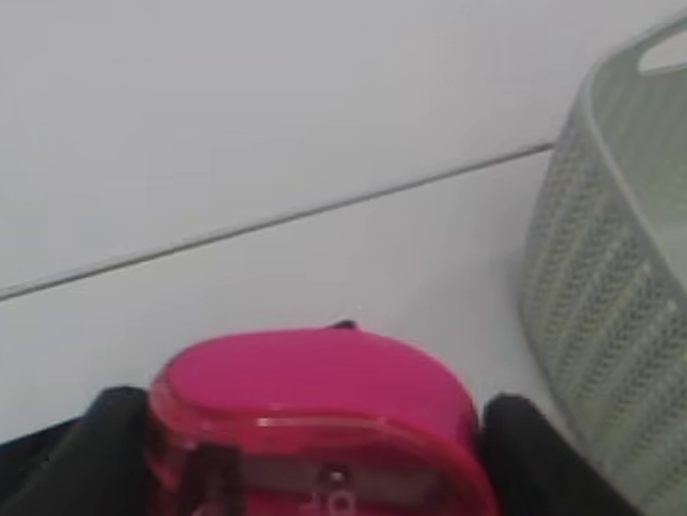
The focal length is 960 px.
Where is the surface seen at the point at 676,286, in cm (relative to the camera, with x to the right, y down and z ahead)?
(7.5, 0.6, 22.2)

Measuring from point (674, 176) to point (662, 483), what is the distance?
12.0 cm

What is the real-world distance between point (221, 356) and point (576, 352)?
0.184 metres

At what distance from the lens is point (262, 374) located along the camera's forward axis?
0.337ft

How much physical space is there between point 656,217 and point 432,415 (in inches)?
10.24

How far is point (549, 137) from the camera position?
360 millimetres

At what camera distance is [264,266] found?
300 millimetres

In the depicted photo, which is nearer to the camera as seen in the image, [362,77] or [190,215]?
[190,215]

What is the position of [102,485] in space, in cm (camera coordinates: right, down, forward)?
(-2.3, 2.2, 9.4)

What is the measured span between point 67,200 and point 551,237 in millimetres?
148

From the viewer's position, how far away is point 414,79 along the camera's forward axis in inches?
14.30

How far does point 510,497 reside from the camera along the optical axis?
98 millimetres

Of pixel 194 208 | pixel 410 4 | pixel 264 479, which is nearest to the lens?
pixel 264 479

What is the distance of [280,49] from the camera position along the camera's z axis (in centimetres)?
35.7

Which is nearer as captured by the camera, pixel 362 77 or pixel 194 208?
pixel 194 208

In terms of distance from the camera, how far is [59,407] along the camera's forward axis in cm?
26.0

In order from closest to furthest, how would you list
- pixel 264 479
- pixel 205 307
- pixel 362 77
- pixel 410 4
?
pixel 264 479
pixel 205 307
pixel 362 77
pixel 410 4

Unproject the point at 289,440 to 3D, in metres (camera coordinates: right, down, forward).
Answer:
(-0.006, 0.019, 0.100)

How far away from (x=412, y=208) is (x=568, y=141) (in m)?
0.079

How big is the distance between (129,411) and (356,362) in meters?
0.028

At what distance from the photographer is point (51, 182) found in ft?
0.987

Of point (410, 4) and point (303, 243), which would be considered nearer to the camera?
point (303, 243)

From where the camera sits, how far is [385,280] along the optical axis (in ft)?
1.009
